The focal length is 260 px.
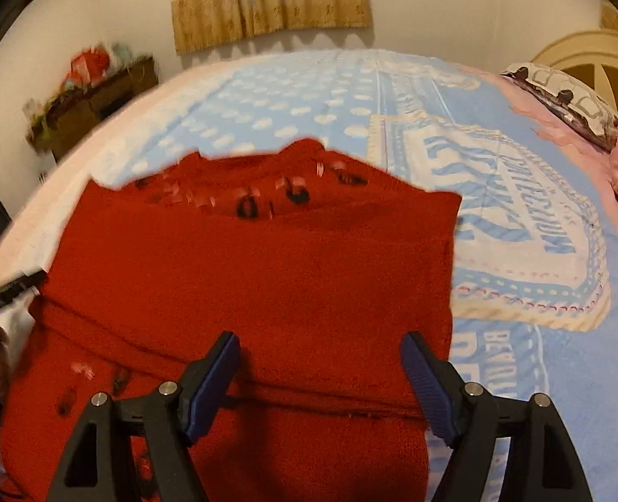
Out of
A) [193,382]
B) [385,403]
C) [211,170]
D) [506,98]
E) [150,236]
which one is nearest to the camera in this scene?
[193,382]

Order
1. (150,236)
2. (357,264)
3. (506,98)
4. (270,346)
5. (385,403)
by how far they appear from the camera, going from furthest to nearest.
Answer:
1. (506,98)
2. (150,236)
3. (357,264)
4. (270,346)
5. (385,403)

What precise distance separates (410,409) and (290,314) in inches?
3.08

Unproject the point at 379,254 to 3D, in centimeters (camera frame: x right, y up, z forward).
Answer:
(4.3, -0.2, 15.4)

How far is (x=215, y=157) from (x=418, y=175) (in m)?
0.221

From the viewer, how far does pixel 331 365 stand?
0.372 feet

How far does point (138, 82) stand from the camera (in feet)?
4.988

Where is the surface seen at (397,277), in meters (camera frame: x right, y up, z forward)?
(0.050, -0.015, 0.141)

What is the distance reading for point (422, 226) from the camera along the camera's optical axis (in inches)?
6.40

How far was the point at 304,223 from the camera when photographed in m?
0.184

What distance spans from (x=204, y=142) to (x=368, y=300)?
0.331 m

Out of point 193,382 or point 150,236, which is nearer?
point 193,382

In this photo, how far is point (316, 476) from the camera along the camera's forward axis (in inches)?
3.43

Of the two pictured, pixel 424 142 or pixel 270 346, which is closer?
pixel 270 346

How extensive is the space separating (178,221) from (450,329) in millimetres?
214

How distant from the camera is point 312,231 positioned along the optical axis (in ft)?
0.579

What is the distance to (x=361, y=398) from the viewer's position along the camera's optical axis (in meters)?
0.103

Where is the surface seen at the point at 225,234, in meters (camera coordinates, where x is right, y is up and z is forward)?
(-0.061, 0.012, 0.184)

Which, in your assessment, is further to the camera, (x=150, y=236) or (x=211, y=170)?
(x=211, y=170)

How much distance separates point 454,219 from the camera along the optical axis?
17.0cm

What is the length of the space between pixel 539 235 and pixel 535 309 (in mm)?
90

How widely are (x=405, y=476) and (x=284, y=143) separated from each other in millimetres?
322

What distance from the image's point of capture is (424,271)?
5.55 inches
